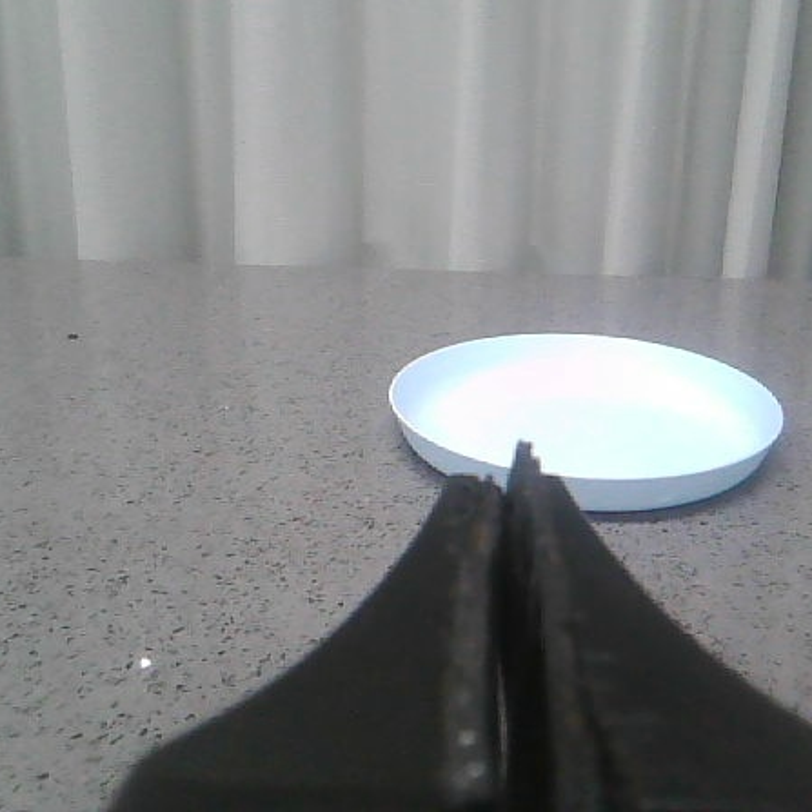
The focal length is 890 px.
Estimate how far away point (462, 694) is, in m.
0.068
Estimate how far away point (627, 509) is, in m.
0.351
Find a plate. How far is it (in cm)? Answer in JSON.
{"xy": [645, 425], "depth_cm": 44.2}
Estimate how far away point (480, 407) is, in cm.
45.4
